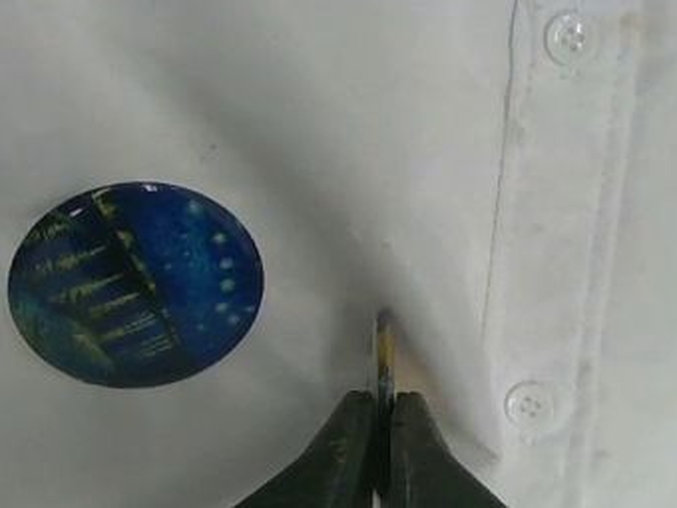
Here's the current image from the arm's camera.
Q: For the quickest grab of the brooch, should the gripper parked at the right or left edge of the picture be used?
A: left
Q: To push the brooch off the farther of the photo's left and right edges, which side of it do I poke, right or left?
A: left
